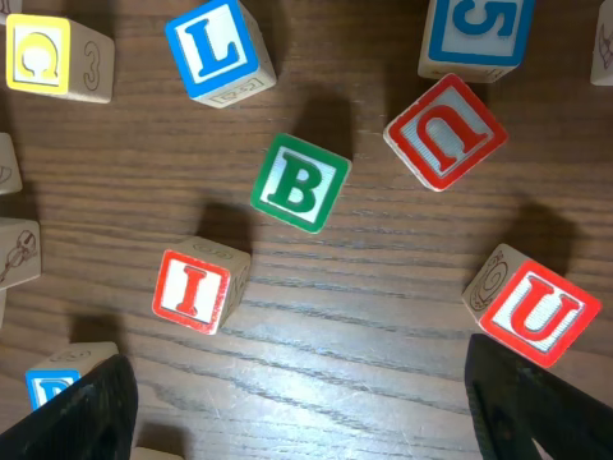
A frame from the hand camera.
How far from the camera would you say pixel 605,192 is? 16.7 cm.
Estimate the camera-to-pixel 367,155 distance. 17.8 cm.
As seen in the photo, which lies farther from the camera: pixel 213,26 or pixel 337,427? Pixel 337,427.
